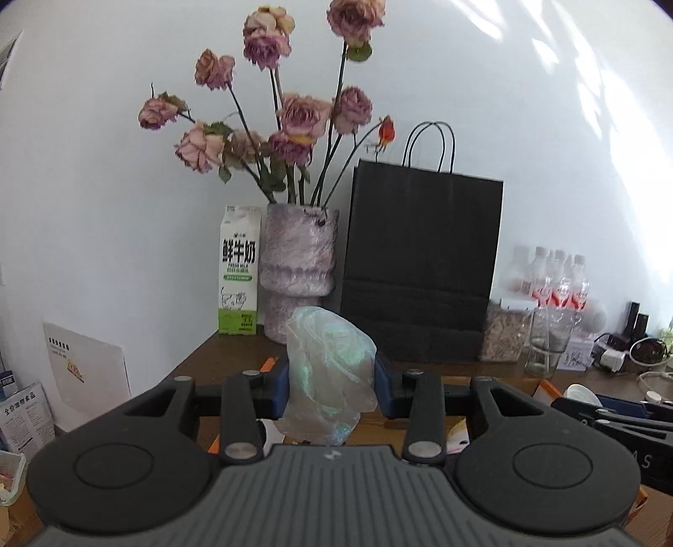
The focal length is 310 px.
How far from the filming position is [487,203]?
465mm

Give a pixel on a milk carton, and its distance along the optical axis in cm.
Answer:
(238, 269), 53.6 cm

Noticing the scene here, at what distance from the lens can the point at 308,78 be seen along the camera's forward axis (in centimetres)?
54.7

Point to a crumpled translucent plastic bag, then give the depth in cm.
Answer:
[328, 374], 12.9 cm

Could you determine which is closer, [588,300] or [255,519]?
[255,519]

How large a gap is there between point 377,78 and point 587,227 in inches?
23.11

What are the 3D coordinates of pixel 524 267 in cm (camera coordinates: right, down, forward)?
(41.0, -2.9, 58.7)

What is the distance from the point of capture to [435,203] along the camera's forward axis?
19.22 inches

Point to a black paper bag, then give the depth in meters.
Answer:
(420,269), 0.502 meters

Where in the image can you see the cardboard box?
(269, 364)

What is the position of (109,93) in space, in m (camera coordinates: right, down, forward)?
(-0.602, -0.506, 0.568)

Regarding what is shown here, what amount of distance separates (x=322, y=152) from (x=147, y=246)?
1.510 ft

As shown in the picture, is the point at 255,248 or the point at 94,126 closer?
the point at 255,248

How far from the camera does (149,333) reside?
682mm

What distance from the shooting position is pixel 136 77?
0.558 metres

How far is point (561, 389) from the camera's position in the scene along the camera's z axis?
0.412 meters

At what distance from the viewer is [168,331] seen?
67.5 centimetres

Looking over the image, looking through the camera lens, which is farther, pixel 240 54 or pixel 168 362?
pixel 168 362

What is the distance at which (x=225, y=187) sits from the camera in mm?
603

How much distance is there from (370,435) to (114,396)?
0.838 m

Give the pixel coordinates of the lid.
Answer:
(580, 393)

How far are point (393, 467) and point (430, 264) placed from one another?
0.474m
